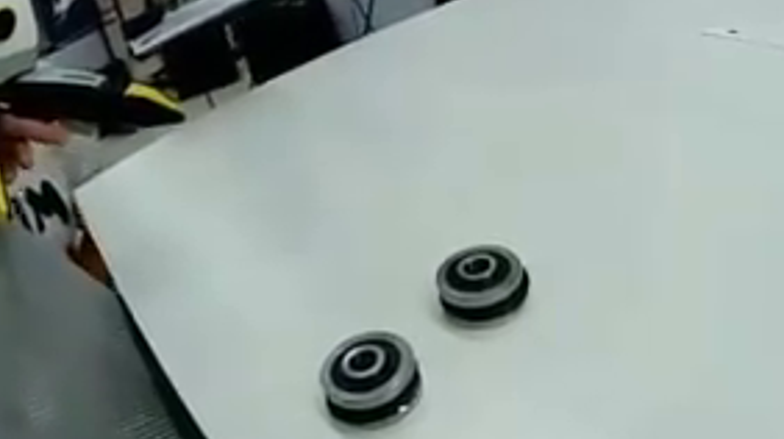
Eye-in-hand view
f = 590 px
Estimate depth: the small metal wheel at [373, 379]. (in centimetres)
Estimated at 24.0 centimetres.

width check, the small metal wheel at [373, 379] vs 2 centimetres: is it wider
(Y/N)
Y

